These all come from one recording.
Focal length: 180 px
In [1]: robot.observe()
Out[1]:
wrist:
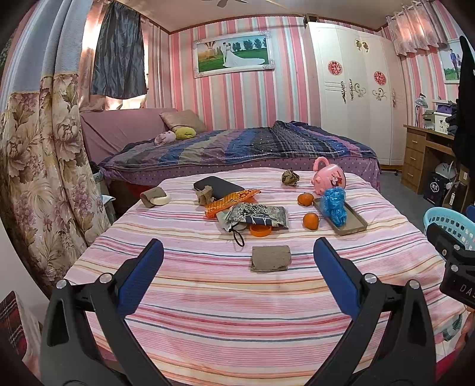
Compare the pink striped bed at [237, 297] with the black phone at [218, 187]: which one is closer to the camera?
pink striped bed
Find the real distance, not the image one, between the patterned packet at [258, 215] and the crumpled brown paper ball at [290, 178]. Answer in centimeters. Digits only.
21
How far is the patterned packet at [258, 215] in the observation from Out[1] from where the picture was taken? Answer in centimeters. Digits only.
33
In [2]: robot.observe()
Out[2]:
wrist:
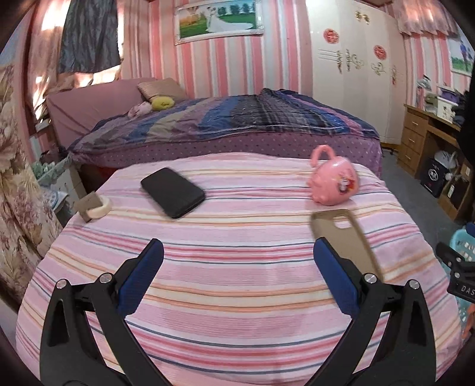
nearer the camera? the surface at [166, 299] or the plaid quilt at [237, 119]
surface at [166, 299]
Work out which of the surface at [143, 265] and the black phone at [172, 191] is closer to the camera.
surface at [143, 265]
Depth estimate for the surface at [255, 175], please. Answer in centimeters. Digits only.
37
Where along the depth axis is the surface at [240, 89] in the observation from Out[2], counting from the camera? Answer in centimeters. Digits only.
243
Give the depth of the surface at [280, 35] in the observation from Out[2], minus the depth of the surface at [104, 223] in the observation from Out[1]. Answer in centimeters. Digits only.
139
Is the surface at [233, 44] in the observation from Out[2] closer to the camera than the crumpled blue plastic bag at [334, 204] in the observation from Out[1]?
no
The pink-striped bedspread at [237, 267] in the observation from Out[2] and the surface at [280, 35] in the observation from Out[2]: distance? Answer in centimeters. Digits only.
292
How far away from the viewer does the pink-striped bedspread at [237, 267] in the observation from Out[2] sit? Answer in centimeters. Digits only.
21
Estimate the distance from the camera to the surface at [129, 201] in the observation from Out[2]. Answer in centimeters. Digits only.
33
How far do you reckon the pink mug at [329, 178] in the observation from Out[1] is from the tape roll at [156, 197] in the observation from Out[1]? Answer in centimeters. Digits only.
45
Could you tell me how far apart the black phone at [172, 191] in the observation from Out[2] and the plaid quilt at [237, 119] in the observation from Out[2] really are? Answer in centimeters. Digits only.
66
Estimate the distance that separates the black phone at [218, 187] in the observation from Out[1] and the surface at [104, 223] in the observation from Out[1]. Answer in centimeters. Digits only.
43
